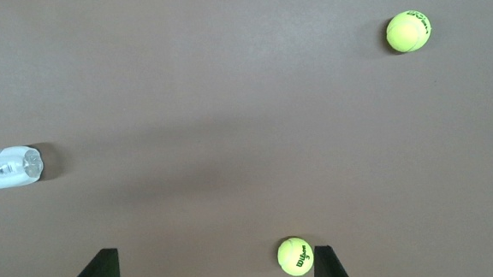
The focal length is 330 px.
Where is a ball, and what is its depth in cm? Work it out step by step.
Position in the image: (409, 29)
Edge pixels: (399, 13), (417, 49)
Size in the image = √((417 - 399)² + (49 - 13)²) = 40 px
Physical size ≈ 6.6 cm
Depth = focal length × physical size / size in the image = 330 × 6.6 / 40 = 54.5 cm
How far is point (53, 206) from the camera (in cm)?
66.8
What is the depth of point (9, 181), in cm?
59.0
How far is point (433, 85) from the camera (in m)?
0.601
